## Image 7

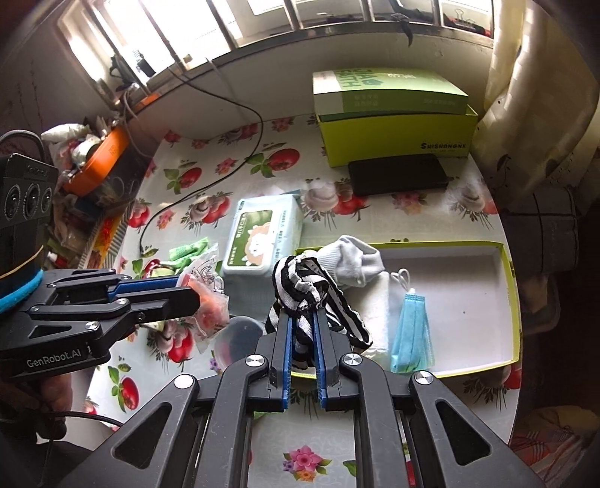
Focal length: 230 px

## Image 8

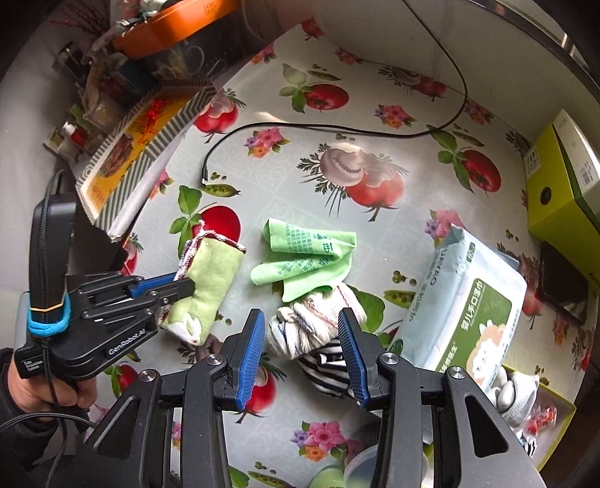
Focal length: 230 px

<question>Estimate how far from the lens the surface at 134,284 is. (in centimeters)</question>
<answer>16.8 centimeters</answer>
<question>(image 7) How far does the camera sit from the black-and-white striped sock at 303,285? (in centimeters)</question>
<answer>12.0 centimeters</answer>
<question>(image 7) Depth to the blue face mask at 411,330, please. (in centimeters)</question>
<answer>20.8 centimeters</answer>
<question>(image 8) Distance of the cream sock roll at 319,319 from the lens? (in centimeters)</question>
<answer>17.0 centimeters</answer>
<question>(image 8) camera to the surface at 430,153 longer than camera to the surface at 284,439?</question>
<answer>yes</answer>
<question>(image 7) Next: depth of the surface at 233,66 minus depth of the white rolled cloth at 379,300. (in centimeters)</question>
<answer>11.9 centimeters</answer>
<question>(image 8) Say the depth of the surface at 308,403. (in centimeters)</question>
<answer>19.0 centimeters</answer>
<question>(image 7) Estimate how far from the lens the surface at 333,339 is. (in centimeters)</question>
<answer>9.6 centimeters</answer>
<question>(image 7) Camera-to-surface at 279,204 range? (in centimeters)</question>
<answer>29.8 centimeters</answer>
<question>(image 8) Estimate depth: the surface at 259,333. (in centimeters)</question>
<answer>10.8 centimeters</answer>
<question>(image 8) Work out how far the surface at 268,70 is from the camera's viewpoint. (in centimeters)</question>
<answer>27.3 centimeters</answer>
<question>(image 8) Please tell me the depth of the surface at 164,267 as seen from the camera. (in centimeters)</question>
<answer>25.4 centimeters</answer>
